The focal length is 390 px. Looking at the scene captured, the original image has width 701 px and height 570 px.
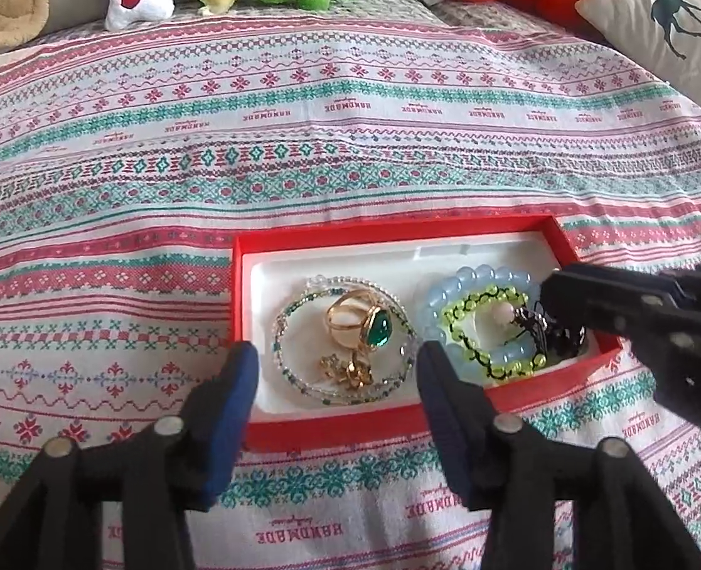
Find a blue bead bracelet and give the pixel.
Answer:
(468, 280)

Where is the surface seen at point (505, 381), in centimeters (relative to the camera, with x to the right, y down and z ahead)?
(6.3, 4.0, 14.4)

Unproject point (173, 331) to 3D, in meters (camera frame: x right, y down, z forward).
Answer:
(-0.095, 0.026, 0.191)

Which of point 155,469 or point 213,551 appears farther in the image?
point 213,551

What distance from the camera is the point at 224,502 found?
14.8 centimetres

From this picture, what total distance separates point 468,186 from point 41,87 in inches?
17.47

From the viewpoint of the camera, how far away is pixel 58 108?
275mm

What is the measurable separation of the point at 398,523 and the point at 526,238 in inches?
6.46

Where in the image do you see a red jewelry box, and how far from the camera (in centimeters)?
(396, 230), 19.0 centimeters

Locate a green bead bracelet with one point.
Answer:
(477,356)

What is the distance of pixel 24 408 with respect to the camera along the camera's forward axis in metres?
0.138

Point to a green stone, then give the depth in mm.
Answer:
[374,328], 159 mm

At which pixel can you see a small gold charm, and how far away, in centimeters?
(349, 371), 15.9 centimeters

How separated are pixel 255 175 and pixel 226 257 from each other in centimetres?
6.2

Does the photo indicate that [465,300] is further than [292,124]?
No

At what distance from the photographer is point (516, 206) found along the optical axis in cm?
26.3

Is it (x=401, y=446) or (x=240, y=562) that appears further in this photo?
(x=401, y=446)

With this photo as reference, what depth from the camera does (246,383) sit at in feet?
0.324

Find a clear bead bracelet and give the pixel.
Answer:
(289, 321)

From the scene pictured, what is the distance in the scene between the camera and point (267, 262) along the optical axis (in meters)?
0.181

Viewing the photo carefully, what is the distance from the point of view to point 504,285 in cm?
18.6

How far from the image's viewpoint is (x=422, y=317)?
175mm

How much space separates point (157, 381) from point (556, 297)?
0.181 meters
